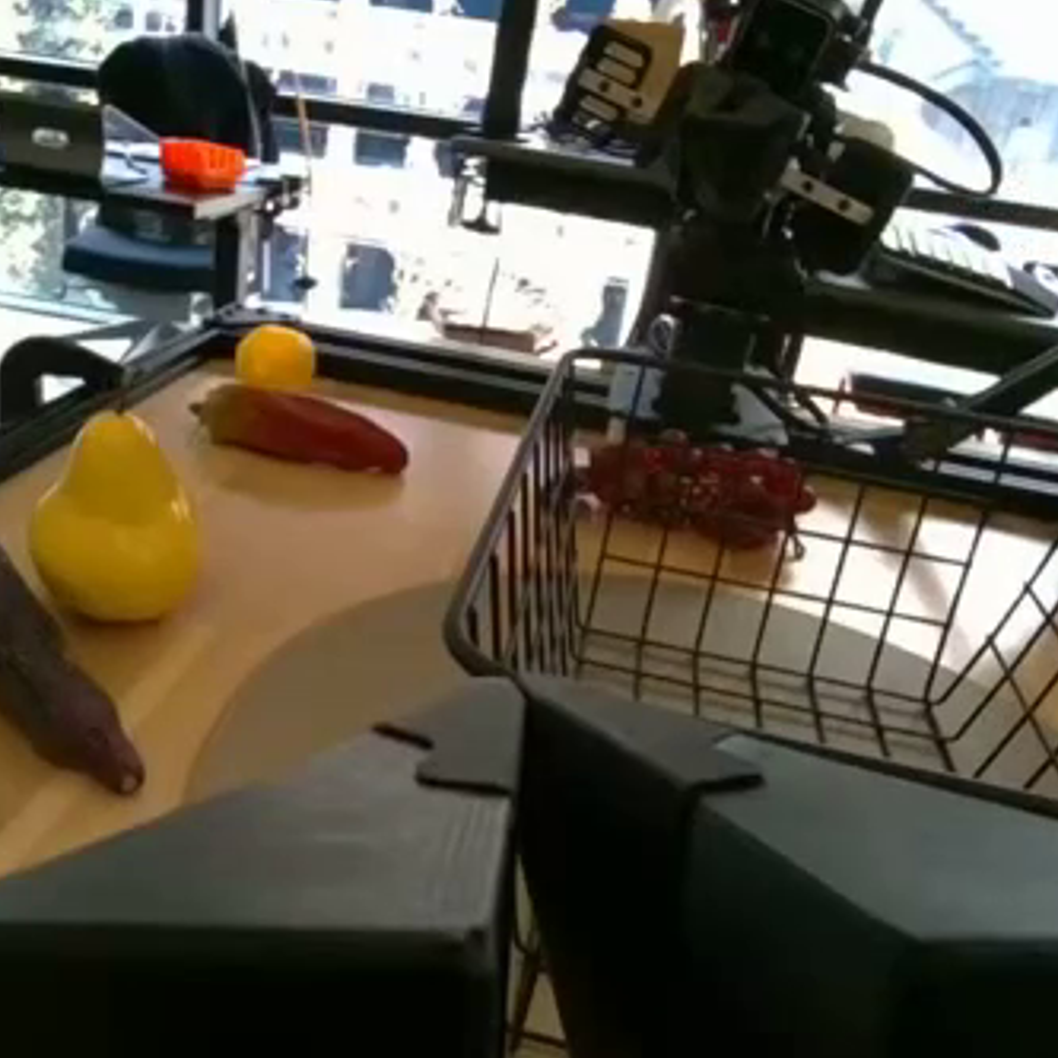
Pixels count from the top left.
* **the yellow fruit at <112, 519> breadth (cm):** 6.4
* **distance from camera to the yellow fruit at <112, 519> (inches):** 16.4
